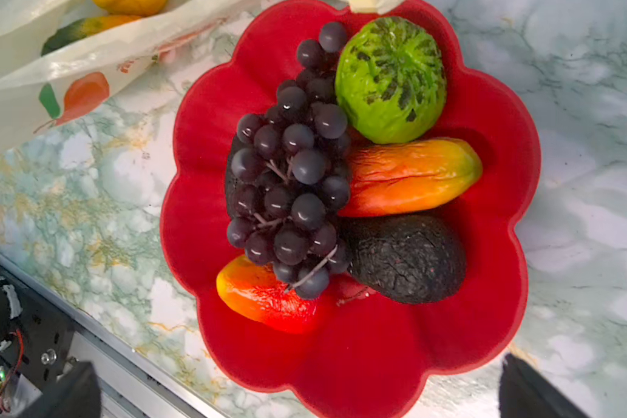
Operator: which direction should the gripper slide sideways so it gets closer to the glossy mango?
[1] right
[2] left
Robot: 1
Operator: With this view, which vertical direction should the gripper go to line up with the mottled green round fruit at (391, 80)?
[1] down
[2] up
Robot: 2
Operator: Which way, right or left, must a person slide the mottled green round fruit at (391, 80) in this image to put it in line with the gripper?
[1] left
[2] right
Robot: 1
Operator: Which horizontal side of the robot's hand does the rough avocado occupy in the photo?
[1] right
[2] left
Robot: 1
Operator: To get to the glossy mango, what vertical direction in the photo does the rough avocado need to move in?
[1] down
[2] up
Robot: 2
